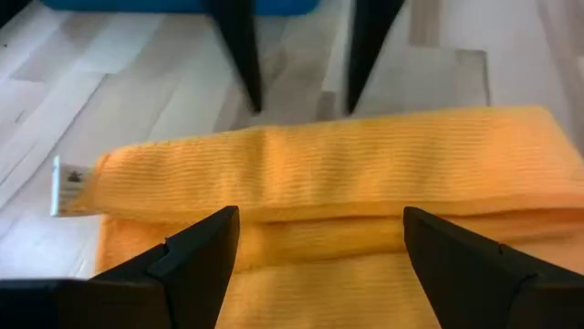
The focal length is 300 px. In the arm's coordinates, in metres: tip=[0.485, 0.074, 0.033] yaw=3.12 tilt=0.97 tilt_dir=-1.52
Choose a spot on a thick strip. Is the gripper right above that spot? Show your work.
Thick strip: at (318, 169)
Spot straight below the gripper: (321, 219)
Error right in the picture ≈ 0.000 m
Error up in the picture ≈ 0.020 m
Picture right, in the arm's axes = (cos(yaw), sin(yaw)) = (cos(3.12), sin(3.12)) = (-1.000, 0.022)
Picture up, in the arm's axes = (-sin(yaw), cos(yaw)) = (-0.022, -1.000)
Move = error right · picture right + error up · picture up = 0.000 · (-1.000, 0.022) + 0.020 · (-0.022, -1.000) = (0.000, -0.020) m
New position = tip + move = (0.485, 0.074) + (0.000, -0.020) = (0.485, 0.054) m
Distance to move = √(0.000² + (-0.020)²) = 0.02000 m
Lined up (within 0.02 m)? 0.02000 ≥ 0.02, so no
